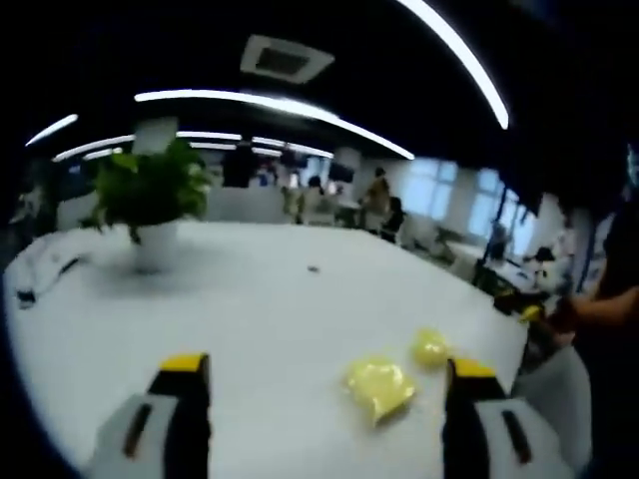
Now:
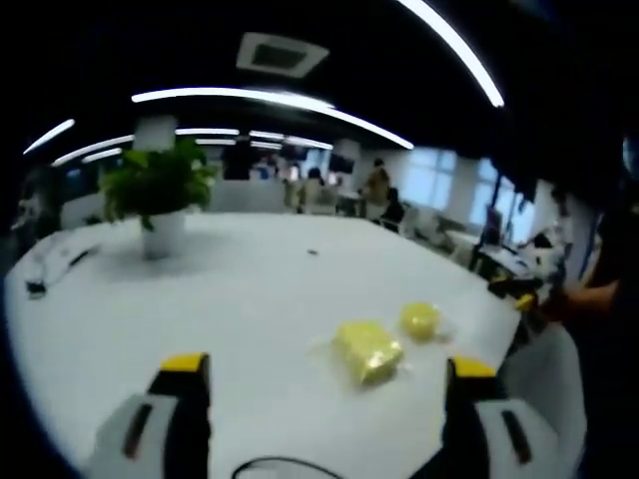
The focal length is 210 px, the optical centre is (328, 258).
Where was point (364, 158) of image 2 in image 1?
[365, 167]
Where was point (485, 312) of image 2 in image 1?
[492, 330]
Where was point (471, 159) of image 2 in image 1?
[471, 169]
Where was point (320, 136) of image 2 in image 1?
[321, 144]
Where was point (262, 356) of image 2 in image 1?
[261, 395]
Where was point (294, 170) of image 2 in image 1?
[293, 177]
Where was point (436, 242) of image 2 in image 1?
[436, 253]
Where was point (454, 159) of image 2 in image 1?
[455, 169]
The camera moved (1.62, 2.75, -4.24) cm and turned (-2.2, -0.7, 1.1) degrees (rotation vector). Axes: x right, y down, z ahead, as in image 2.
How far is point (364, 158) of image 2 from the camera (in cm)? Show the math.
In image 1: (365, 167)
Lens distortion: too large to triangulate
Depth by eye ≈ 573.8 cm
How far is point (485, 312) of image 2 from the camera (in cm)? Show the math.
In image 1: (492, 330)
Lens distortion: too large to triangulate
Depth by eye ≈ 48.8 cm
